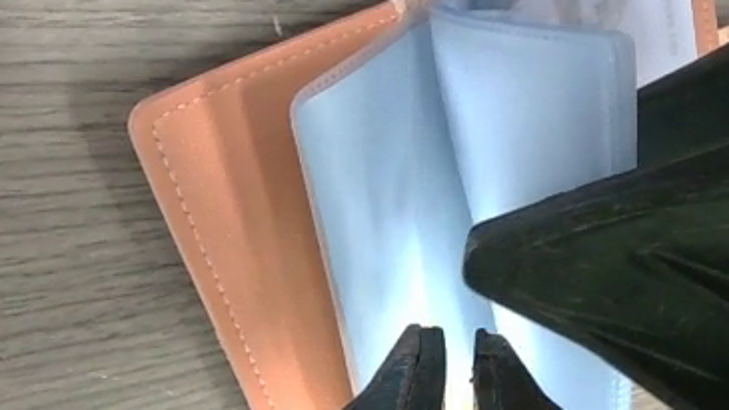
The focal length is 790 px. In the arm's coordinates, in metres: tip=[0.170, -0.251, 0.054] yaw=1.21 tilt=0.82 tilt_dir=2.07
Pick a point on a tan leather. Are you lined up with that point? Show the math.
Tan leather: pixel (212, 139)
Going straight down, the gripper lands at: (382, 307)
Offset right in the picture ≈ -0.031 m
Offset up in the picture ≈ 0.039 m
Picture right, in the arm's axes = (cos(yaw), sin(yaw)) = (cos(1.21), sin(1.21)) = (0.353, 0.936)
Picture up, in the arm's axes = (-sin(yaw), cos(yaw)) = (-0.936, 0.353)
Move = offset right × picture right + offset up × picture up = -0.031 × (0.353, 0.936) + 0.039 × (-0.936, 0.353) = (-0.047, -0.015) m
Goal = tip + move = (0.170, -0.251) + (-0.047, -0.015) = (0.123, -0.266) m
Length of the move = √((-0.047)² + (-0.015)²) = 0.049 m
Lined up (within 0.02 m)? 0.049 ≥ 0.02, so no
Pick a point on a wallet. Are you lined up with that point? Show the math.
Wallet: pixel (322, 171)
Going straight down, the gripper lands at: (382, 307)
Offset right in the picture ≈ -0.013 m
Offset up in the picture ≈ 0.031 m
Picture right, in the arm's axes = (cos(yaw), sin(yaw)) = (cos(1.21), sin(1.21)) = (0.353, 0.936)
Picture up, in the arm's axes = (-sin(yaw), cos(yaw)) = (-0.936, 0.353)
Move = offset right × picture right + offset up × picture up = -0.013 × (0.353, 0.936) + 0.031 × (-0.936, 0.353) = (-0.034, -0.001) m
Goal = tip + move = (0.170, -0.251) + (-0.034, -0.001) = (0.136, -0.252) m
Length of the move = √((-0.034)² + (-0.001)²) = 0.034 m
Lined up (within 0.02 m)? 0.034 ≥ 0.02, so no
